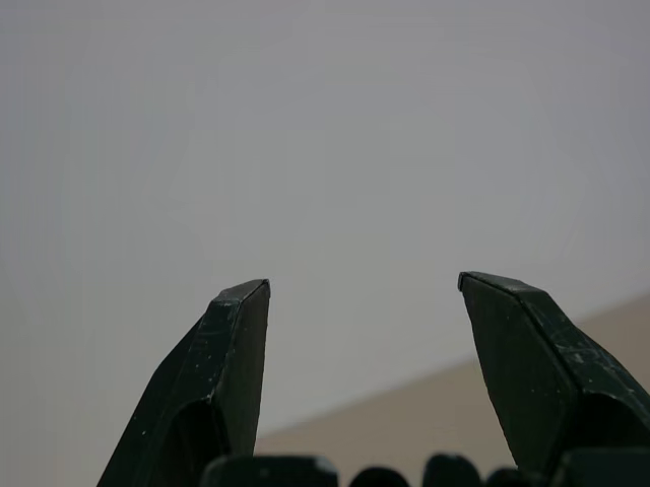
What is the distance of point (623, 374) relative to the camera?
6.2 centimetres

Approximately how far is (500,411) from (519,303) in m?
0.025

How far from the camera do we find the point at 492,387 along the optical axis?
87mm

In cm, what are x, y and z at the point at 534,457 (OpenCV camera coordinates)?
(3.6, 3.7, 6.9)

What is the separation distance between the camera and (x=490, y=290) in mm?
89

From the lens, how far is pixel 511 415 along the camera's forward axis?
78 mm

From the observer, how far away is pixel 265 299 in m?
0.096

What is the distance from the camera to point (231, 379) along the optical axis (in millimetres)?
66

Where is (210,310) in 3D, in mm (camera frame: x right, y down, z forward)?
(-21, 12, 75)

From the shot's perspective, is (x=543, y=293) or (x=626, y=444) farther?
(x=543, y=293)

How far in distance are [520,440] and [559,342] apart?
0.071ft

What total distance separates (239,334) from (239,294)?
0.039 ft

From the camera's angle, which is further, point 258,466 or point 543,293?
point 543,293

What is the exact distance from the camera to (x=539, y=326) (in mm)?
70

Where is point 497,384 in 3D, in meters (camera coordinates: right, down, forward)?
(0.036, 0.029, 0.084)

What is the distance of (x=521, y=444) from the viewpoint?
0.241ft

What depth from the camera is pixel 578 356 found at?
64mm

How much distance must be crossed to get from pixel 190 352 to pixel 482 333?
0.064m

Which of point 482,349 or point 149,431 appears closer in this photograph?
point 149,431

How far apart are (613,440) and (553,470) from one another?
1.0 cm
